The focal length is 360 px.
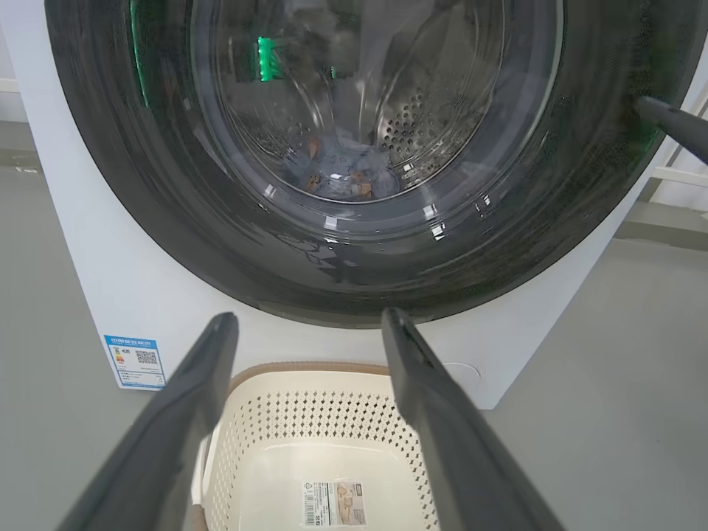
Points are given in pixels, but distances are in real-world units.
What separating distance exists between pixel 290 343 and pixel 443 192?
251mm

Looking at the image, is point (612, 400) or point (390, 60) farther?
point (612, 400)

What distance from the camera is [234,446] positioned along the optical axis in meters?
0.422

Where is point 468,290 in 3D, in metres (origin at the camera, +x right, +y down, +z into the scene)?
(0.110, 0.025, 0.361)

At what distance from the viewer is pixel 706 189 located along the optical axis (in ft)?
3.907

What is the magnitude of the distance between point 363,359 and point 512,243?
0.234 metres

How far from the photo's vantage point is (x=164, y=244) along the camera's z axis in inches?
12.02

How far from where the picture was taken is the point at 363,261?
350 millimetres

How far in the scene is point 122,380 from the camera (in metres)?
0.464

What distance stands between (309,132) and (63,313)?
1.859 feet

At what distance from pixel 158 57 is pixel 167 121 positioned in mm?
45

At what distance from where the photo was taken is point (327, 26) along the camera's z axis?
0.889 feet

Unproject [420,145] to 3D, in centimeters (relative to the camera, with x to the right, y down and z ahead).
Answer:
(6.0, -11.0, 33.2)

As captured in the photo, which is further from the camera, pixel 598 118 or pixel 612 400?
pixel 612 400

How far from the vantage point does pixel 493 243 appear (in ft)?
1.122

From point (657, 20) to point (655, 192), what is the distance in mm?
1240

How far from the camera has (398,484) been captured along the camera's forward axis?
46.5cm

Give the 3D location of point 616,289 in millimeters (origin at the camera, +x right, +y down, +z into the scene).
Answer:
(661, 60, 953)

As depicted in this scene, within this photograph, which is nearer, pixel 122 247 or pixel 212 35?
pixel 212 35

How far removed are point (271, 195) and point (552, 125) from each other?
0.810 ft

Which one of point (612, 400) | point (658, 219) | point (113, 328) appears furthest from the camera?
point (658, 219)

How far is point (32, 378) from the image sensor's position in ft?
1.553

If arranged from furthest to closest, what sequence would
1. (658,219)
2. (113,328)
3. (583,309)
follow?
(658,219)
(583,309)
(113,328)
